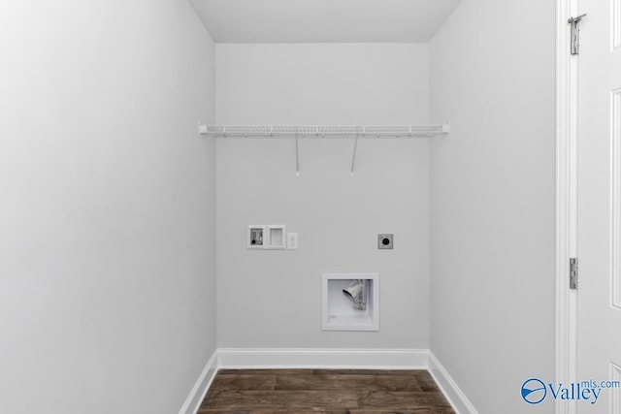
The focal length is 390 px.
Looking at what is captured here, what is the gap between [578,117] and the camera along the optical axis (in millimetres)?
1360

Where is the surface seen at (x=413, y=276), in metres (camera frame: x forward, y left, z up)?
(3.02, -0.79, -0.54)

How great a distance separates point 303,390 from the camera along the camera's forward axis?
8.67 feet

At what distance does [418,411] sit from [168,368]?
4.96ft

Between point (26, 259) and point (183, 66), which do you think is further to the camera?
point (183, 66)

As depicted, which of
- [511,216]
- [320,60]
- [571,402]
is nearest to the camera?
[571,402]

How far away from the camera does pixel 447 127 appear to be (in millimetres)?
2561

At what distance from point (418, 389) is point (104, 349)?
2.10m

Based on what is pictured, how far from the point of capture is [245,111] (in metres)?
2.97

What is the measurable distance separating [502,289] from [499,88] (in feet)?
3.14

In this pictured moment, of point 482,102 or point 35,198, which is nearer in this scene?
point 35,198

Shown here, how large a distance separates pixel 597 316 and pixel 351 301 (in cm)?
199

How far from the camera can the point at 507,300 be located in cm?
182

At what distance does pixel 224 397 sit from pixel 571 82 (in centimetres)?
253

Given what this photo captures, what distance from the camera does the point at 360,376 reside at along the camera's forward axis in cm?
285

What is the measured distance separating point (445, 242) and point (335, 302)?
101 centimetres

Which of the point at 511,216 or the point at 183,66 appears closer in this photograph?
the point at 511,216

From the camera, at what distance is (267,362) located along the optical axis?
3.00 meters

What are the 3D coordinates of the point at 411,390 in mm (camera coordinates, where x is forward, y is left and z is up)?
(2672, -688, -1244)

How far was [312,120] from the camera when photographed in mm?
2982

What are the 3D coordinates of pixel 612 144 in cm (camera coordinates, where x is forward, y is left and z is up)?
(122, -94, 19)

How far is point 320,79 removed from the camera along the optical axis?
2977 mm

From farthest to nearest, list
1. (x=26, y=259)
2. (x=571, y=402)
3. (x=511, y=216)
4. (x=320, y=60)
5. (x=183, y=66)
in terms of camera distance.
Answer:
(x=320, y=60) → (x=183, y=66) → (x=511, y=216) → (x=571, y=402) → (x=26, y=259)
